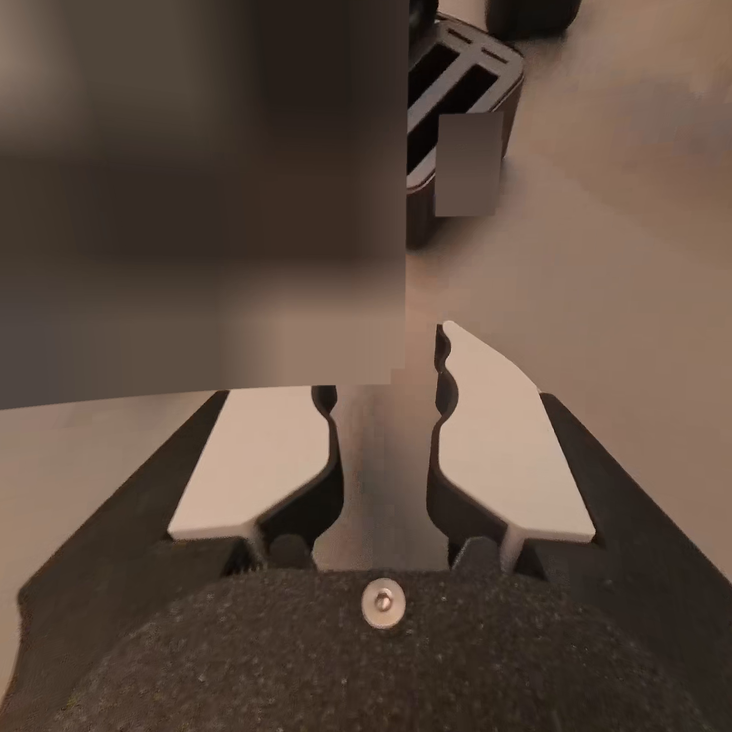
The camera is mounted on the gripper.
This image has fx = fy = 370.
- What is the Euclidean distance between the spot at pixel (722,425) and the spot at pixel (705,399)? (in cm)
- 1.2 centimeters.
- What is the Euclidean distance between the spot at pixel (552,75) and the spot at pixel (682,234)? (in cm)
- 10.9 centimeters.
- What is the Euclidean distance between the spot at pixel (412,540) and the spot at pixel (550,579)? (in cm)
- 11.4 centimeters.
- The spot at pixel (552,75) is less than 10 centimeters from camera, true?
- No.
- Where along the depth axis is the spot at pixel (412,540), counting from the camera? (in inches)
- 6.3 inches.
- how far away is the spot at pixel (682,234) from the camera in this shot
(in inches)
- 6.2 inches.
